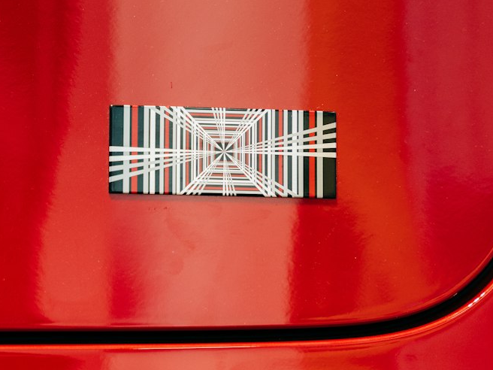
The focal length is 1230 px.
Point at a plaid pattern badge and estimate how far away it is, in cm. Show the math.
Location: (222, 150)
Endpoints: (110, 148), (334, 155)
Apparent size = sqrt((334 - 110)^2 + (155 - 148)^2) = 224 px
True size ≈ 10.4 cm
Depth = focal length * true size / apparent size = 1230 * 10.4 / 224 = 57.1 cm
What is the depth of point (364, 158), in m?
0.573
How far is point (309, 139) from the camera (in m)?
0.572
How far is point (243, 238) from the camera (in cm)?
56.9
